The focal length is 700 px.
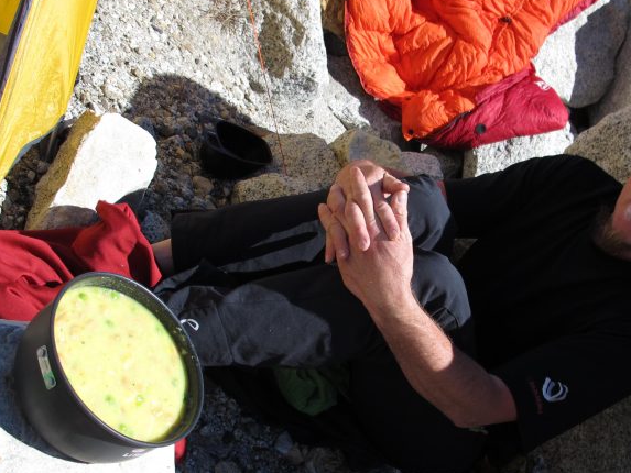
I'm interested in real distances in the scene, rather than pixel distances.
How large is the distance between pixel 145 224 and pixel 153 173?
0.86ft

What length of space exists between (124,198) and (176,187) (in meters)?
0.37

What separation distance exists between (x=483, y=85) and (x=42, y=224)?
282 cm

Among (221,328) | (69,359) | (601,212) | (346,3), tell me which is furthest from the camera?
(346,3)

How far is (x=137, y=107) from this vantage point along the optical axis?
11.0ft

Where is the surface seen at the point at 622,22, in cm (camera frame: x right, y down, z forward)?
(230, -161, 513)

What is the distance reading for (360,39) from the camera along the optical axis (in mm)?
4307

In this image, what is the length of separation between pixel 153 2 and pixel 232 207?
5.68 ft

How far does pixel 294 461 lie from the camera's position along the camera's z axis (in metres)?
2.64

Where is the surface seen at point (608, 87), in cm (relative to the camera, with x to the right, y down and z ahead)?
(220, -112, 515)

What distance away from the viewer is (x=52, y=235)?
7.81 feet

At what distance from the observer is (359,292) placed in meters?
2.07

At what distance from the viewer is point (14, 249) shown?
2183mm

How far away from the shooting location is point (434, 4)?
14.6 feet

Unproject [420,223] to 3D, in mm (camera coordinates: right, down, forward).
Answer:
(356, -43, 2369)

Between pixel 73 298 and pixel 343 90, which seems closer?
pixel 73 298

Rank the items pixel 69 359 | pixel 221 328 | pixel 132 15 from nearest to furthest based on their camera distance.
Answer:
pixel 69 359
pixel 221 328
pixel 132 15

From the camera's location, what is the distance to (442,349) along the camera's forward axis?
209 centimetres

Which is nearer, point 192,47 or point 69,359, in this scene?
point 69,359

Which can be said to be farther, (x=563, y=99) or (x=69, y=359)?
(x=563, y=99)

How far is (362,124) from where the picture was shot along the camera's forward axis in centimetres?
443

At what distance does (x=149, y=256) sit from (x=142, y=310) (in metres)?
0.61

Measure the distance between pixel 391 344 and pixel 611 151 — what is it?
5.53 feet
